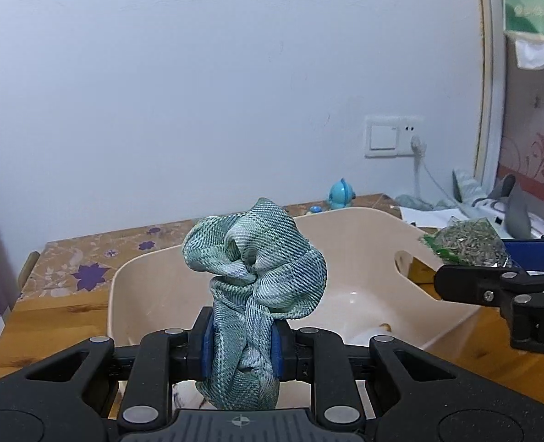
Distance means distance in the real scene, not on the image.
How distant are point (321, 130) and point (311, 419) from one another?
647 millimetres

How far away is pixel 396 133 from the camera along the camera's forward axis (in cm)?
71.4

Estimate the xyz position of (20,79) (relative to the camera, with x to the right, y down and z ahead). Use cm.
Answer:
(-42.8, -25.4, 43.9)

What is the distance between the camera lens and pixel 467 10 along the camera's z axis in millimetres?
642

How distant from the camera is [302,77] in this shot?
606 millimetres

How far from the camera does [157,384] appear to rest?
6.9 cm

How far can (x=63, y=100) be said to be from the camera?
485 mm

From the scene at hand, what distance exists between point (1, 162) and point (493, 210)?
3.194 feet

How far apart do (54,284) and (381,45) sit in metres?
0.76

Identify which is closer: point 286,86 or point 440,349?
point 440,349

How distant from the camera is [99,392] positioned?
70 millimetres

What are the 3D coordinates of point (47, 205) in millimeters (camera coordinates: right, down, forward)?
(-420, -32, 544)

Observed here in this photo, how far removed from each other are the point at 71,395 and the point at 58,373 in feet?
0.07

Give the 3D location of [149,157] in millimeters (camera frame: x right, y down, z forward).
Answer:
(-217, -115, 578)

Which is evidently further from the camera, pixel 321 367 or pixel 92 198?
pixel 92 198

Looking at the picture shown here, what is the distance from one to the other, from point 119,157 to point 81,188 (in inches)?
3.71

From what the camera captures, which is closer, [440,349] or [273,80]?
[440,349]

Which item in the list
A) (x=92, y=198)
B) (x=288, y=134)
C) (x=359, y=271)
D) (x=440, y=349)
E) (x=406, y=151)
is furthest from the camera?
(x=406, y=151)

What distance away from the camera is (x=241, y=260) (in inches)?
5.00

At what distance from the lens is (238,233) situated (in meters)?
0.12

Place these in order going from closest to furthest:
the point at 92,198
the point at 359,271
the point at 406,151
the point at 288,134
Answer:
1. the point at 359,271
2. the point at 92,198
3. the point at 288,134
4. the point at 406,151

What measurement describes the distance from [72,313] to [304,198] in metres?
0.49

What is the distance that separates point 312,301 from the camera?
126 millimetres
